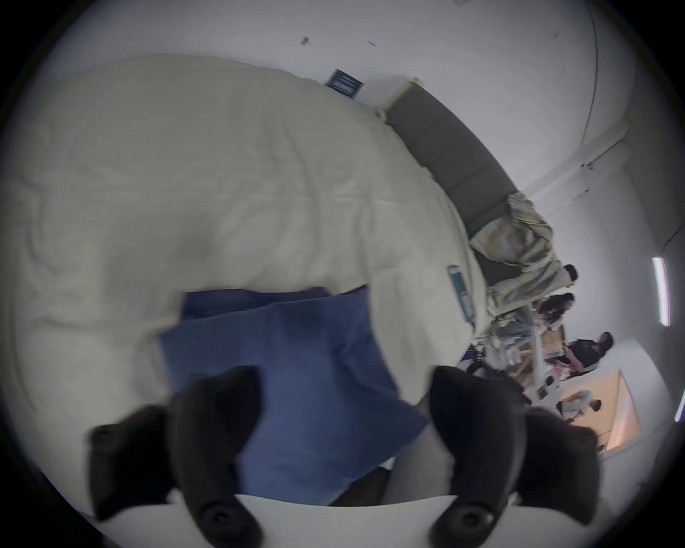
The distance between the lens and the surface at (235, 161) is 24.0 centimetres.
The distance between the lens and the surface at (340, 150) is 41.6 centimetres.
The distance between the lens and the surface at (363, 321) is 25.7 centimetres.
